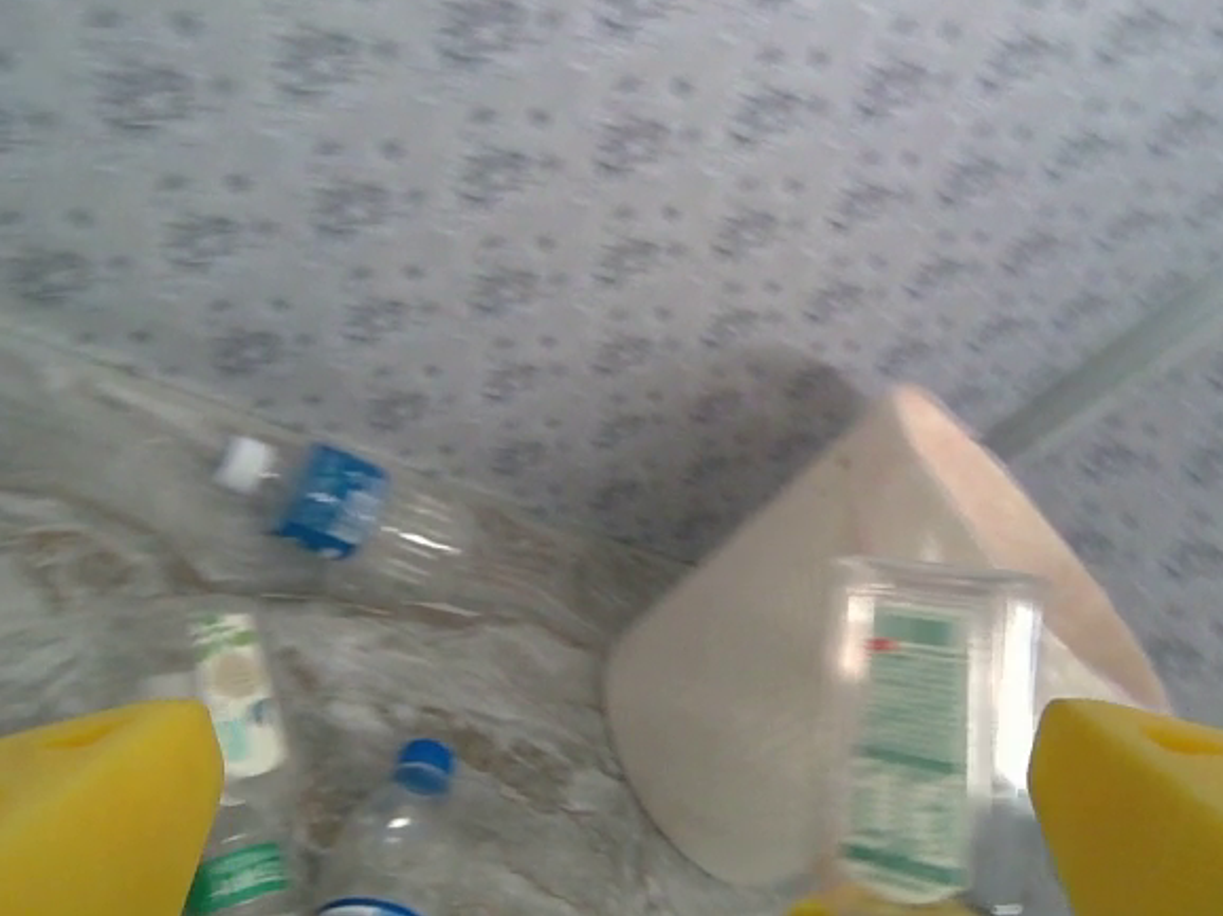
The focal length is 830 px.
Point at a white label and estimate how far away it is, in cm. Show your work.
Pixel: (231, 675)
Opposite edges: (217, 613), (257, 776)
Apparent span = sqrt((257 - 217)^2 + (776 - 613)^2) = 168 px
Physical span ≈ 7.7 cm
Distance = focal length * physical span / apparent span = 830 * 7.7 / 168 = 38.0 cm
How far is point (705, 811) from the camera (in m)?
0.551
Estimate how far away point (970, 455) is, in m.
0.657
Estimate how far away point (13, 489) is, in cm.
41.4
